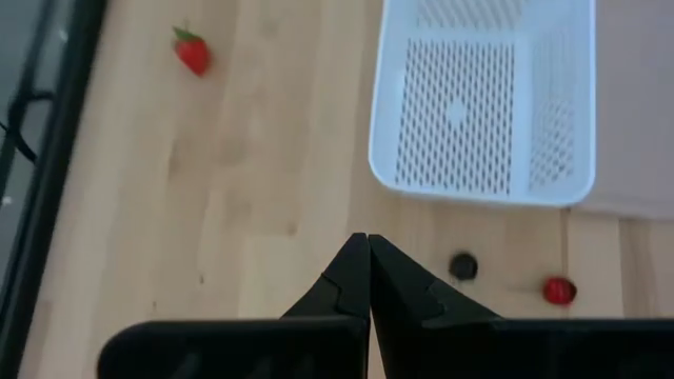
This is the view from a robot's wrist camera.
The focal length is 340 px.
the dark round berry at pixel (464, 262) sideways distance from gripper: 9.4 centimetres right
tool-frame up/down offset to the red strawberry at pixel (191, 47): 7.5 centimetres up
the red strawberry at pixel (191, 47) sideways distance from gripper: 15.5 centimetres left
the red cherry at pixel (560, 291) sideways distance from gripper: 16.5 centimetres right
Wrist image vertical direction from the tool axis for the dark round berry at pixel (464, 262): down
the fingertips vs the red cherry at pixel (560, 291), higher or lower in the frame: higher
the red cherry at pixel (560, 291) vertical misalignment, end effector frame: 11.0 centimetres down
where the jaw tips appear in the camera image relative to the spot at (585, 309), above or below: above
